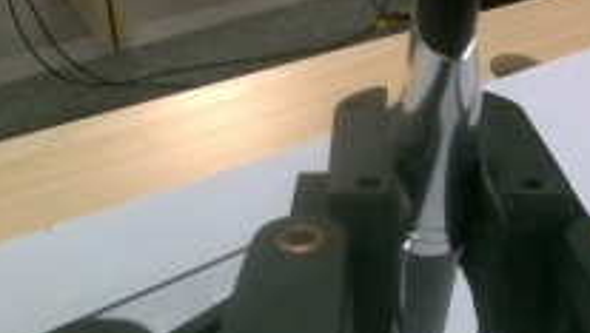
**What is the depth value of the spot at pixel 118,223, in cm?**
About 32.5 cm from the camera.

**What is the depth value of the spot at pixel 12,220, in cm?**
About 35.7 cm from the camera.

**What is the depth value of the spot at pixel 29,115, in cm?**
About 142.8 cm from the camera.

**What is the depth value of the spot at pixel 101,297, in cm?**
About 29.6 cm from the camera.

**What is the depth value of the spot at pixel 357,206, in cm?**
About 7.8 cm from the camera.

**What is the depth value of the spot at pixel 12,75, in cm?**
About 151.0 cm from the camera.

